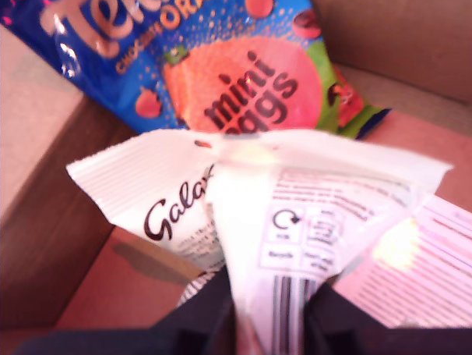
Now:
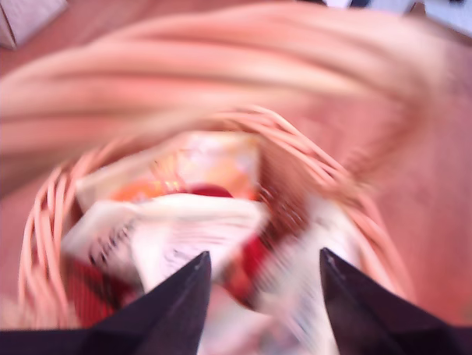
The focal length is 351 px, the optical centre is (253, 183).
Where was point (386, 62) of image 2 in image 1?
out of view
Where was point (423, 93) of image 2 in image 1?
out of view
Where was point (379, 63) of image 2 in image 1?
out of view
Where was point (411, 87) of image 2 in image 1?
out of view
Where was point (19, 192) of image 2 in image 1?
out of view
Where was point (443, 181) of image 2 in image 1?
out of view
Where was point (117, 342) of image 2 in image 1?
on the gripper
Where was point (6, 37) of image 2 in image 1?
out of view
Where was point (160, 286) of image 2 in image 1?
on the gripper
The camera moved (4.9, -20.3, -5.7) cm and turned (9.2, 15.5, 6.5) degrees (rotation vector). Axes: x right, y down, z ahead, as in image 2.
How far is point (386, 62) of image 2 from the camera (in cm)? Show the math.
Match in image 1: out of view, so can't triangulate
Estimated depth ≈ 45.8 cm
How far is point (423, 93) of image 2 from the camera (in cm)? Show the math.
Match in image 1: out of view, so can't triangulate
Estimated depth ≈ 43.8 cm
